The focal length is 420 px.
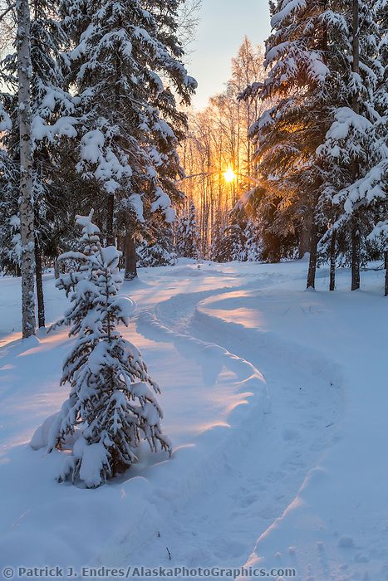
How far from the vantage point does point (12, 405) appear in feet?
20.7

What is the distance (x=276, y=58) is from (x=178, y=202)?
824 cm

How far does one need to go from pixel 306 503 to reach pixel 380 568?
0.86 meters

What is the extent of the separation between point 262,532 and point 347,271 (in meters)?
19.7

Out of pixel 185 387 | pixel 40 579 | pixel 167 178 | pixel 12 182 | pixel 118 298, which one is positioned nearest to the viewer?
pixel 40 579

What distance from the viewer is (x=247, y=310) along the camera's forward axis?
1295cm

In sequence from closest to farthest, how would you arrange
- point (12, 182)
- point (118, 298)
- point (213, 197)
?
point (118, 298), point (12, 182), point (213, 197)

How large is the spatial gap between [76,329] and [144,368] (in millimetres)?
785

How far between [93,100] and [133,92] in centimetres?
162

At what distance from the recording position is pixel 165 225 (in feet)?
61.3

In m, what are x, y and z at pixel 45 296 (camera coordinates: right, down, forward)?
(-7.10, 0.30, 20.06)

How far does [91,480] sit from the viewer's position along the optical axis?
3816 mm

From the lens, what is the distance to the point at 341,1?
1348 centimetres

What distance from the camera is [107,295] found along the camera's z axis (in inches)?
162

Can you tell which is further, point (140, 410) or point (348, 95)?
point (348, 95)

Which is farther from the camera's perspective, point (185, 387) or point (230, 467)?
point (185, 387)

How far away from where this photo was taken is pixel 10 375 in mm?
7996

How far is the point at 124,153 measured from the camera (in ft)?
45.7

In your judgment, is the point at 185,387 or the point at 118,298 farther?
the point at 185,387

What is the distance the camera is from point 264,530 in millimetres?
3627

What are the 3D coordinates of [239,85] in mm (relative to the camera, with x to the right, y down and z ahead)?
(3554, -15992, 32688)

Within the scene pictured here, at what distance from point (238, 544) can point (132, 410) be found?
1.48 m

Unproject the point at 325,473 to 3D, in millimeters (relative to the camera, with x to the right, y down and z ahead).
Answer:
(1301, 1815, 4164)
